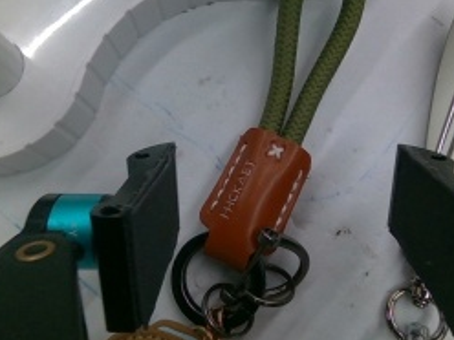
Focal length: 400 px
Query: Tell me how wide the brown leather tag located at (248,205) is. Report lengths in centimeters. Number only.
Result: 2
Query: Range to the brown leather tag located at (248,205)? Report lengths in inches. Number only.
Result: 4
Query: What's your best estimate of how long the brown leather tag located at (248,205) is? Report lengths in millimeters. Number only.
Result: 38
